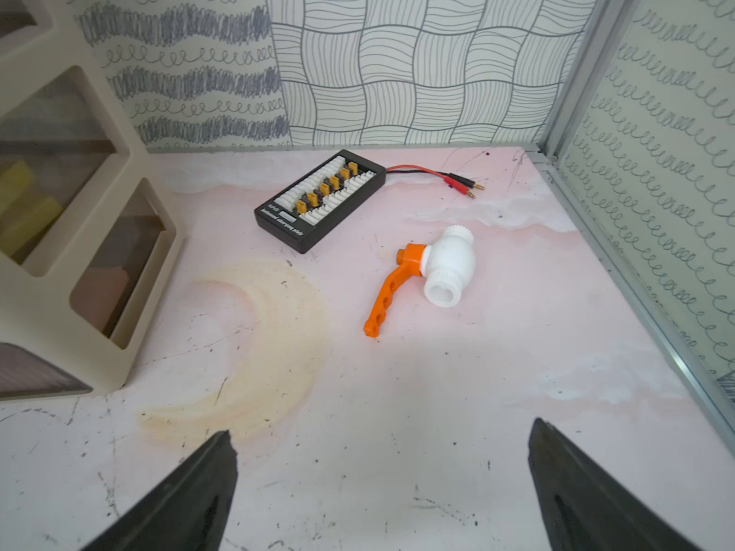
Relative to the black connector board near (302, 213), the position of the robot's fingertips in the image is lower.
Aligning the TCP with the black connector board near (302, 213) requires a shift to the left.
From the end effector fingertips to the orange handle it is 0.190 metres.
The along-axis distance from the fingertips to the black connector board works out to 0.249 metres.
